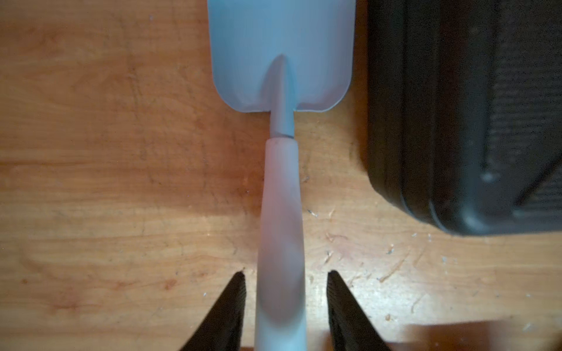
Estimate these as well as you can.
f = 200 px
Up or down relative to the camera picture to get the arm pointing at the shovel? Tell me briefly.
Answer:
Up in the wrist-cam view.
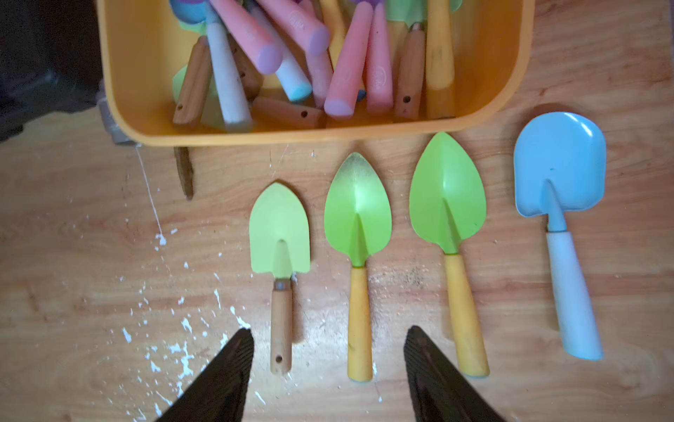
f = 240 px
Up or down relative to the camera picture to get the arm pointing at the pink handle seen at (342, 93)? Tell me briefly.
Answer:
Up in the wrist-cam view.
